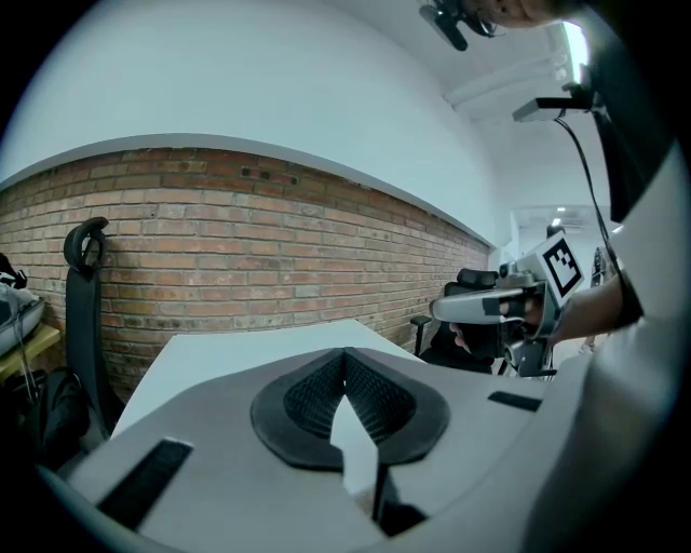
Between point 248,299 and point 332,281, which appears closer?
point 248,299

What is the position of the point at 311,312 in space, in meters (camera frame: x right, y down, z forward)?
(-0.149, 0.171, 0.705)

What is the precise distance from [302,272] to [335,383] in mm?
599

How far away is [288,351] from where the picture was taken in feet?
1.621

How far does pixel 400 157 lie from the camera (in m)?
0.706

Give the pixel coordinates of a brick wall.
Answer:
(216, 248)

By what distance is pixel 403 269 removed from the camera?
0.990 meters

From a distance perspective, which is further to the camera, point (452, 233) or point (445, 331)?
point (452, 233)

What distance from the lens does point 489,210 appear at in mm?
1686

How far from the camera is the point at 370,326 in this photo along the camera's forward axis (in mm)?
900

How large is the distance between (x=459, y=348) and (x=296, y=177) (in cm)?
147.4

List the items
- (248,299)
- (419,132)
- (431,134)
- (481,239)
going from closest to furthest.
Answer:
(248,299)
(419,132)
(431,134)
(481,239)

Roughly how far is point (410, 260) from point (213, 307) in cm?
107.4

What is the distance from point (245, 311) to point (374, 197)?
808 mm

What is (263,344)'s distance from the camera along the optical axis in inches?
20.21

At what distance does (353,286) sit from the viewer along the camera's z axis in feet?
2.644

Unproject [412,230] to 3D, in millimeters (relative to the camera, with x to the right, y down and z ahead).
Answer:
(445, -287, 1005)

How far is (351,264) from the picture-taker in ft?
2.575
